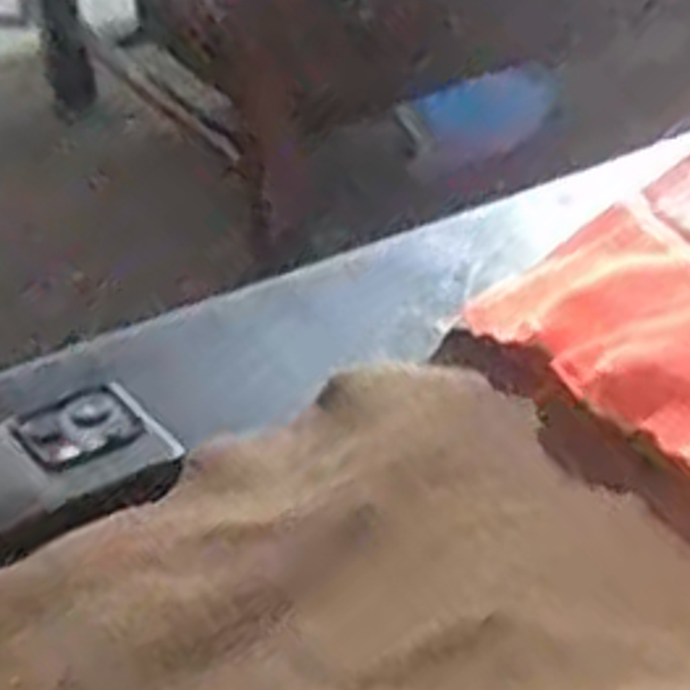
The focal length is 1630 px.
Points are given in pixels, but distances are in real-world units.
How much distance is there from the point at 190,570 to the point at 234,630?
3.6 centimetres

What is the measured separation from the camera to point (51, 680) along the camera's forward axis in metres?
0.587

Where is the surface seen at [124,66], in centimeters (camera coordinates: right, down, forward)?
(-33.9, -42.6, 254.0)

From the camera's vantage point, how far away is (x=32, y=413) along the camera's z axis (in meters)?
0.725

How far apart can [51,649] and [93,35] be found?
2.095 metres

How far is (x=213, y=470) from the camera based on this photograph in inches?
26.41

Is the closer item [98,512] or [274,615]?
[274,615]

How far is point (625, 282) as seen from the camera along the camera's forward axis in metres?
0.770

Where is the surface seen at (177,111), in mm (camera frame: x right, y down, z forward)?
(-252, -349, 2473)

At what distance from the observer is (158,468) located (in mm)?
686

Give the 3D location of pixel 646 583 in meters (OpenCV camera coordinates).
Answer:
(0.113, 0.090, 0.605)

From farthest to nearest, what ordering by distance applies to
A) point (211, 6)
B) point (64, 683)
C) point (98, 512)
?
point (211, 6), point (98, 512), point (64, 683)

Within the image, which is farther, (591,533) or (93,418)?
(93,418)

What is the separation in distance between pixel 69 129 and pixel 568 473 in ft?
6.397

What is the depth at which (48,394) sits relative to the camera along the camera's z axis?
746mm

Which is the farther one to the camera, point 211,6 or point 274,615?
point 211,6

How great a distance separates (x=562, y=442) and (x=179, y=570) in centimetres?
16.5

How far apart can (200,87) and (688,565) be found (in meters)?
1.930

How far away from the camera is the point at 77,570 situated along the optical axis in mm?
630

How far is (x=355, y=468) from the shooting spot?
66.1 centimetres

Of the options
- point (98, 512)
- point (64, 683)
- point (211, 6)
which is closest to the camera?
point (64, 683)

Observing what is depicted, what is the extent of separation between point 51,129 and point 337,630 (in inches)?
77.91

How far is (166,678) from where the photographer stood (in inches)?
23.09
